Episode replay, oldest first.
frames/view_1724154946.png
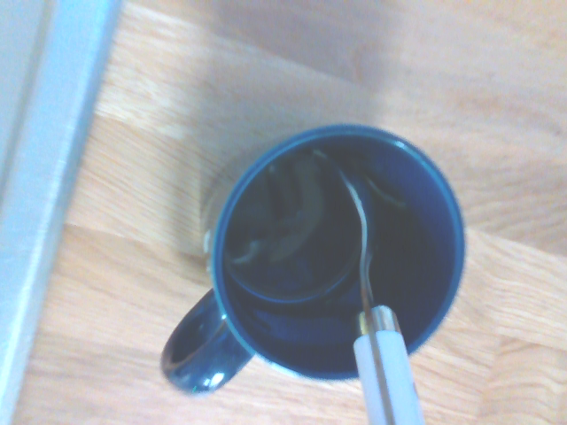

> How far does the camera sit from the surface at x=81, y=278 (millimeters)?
243
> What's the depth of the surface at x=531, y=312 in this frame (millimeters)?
294
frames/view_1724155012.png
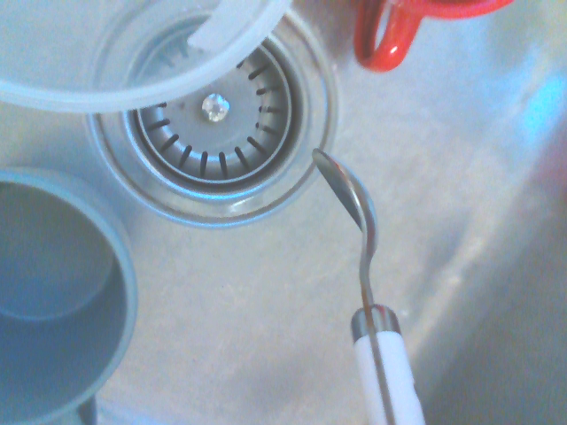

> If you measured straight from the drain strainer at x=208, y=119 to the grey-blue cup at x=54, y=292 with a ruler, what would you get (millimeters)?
116
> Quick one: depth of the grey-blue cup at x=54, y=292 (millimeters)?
271
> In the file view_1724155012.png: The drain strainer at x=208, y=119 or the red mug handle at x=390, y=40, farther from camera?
drain strainer
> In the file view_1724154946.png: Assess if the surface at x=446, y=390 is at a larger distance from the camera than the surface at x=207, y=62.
yep
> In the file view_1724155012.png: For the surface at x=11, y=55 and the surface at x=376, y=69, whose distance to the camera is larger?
surface at x=376, y=69
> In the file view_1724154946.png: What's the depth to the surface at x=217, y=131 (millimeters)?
248
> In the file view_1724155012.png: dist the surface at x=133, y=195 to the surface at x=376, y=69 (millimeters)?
132
